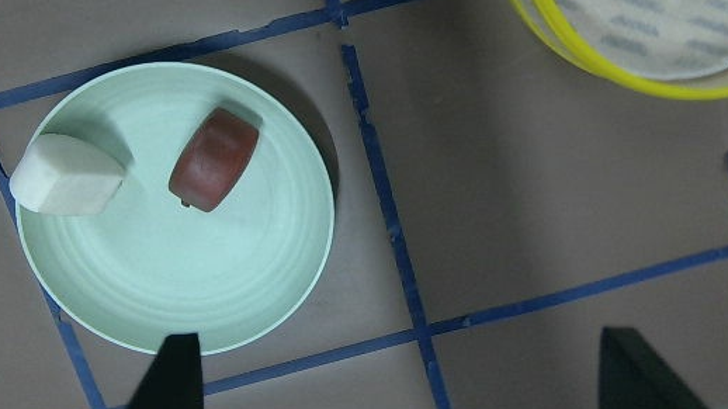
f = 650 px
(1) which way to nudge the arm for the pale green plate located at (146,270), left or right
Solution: left
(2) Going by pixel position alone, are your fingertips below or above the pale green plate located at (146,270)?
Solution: below
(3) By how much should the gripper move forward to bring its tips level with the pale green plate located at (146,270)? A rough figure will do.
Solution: 27 centimeters
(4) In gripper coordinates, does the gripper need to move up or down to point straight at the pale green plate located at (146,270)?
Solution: down
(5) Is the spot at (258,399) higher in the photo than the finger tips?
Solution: no
